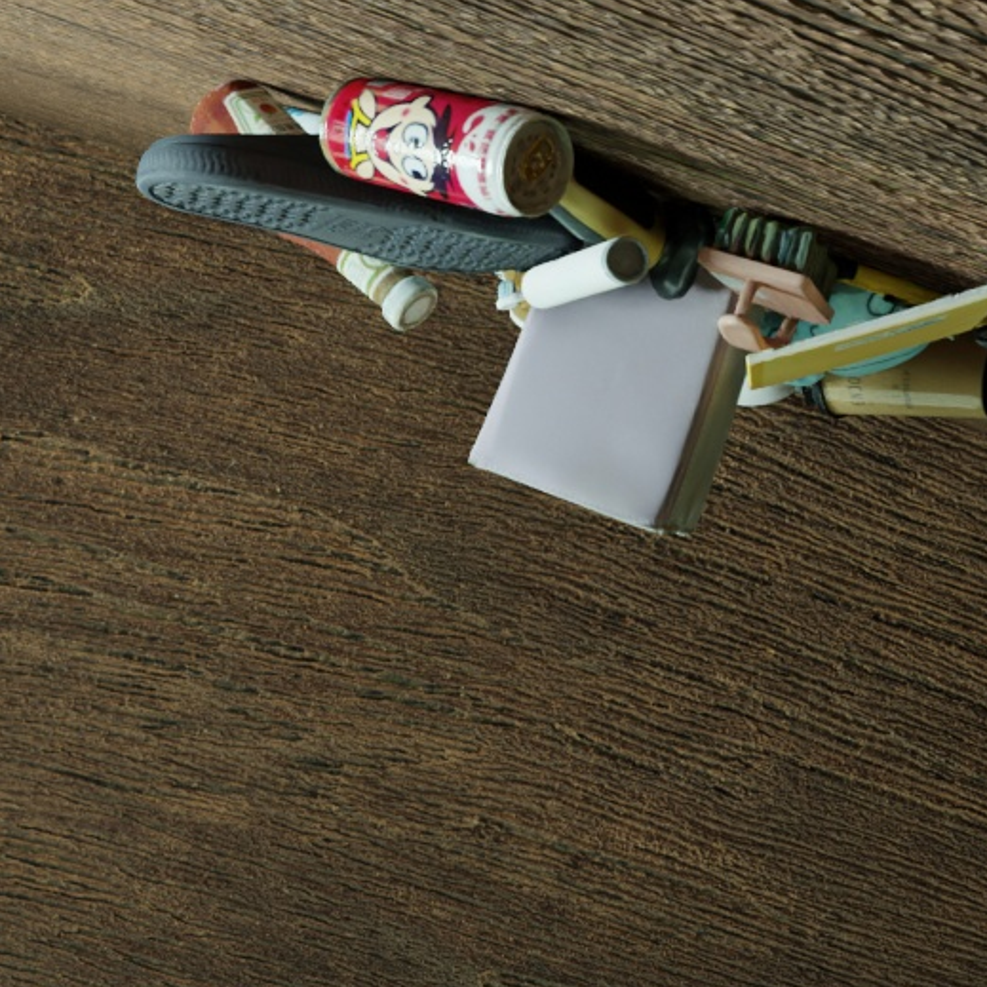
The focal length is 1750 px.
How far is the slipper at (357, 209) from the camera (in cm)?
98.1
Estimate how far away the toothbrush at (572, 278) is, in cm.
102.6
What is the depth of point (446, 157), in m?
0.843
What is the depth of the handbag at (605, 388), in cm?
111.2
